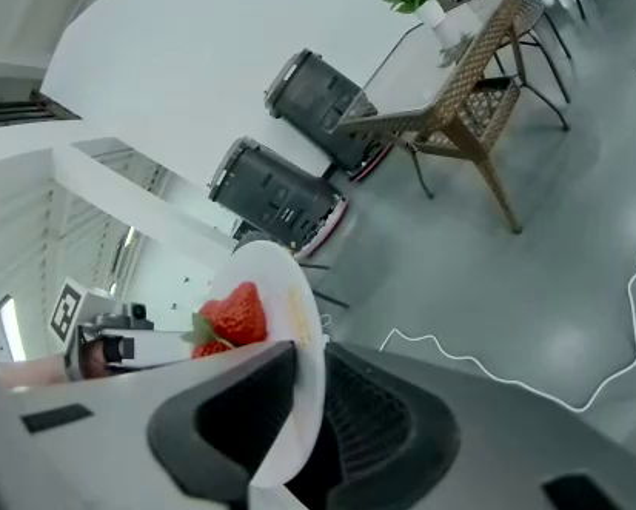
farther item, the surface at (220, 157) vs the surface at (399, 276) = the surface at (220, 157)
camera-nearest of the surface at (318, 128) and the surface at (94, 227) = the surface at (318, 128)
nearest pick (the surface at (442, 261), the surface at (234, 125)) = the surface at (442, 261)
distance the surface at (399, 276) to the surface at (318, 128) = 1.3 m
